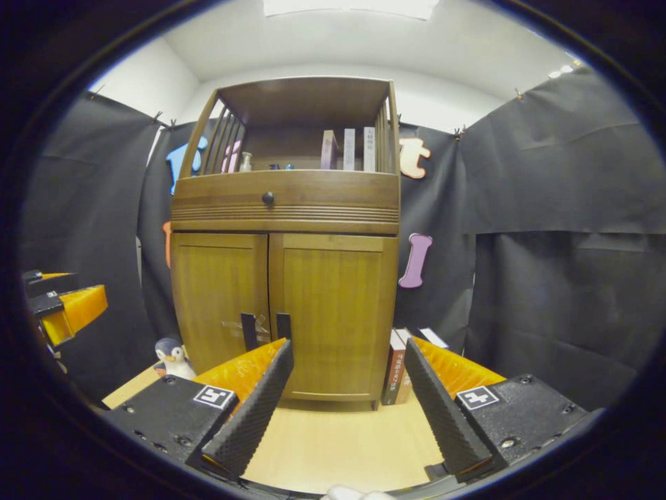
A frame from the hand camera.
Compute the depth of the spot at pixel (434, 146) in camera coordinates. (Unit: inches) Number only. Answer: 41.5
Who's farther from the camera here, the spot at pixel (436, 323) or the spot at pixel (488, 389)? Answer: spot at pixel (436, 323)
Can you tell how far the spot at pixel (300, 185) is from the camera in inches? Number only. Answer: 17.9
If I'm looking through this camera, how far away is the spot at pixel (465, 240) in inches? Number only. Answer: 41.4
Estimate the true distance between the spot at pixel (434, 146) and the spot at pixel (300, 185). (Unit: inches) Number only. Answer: 40.7
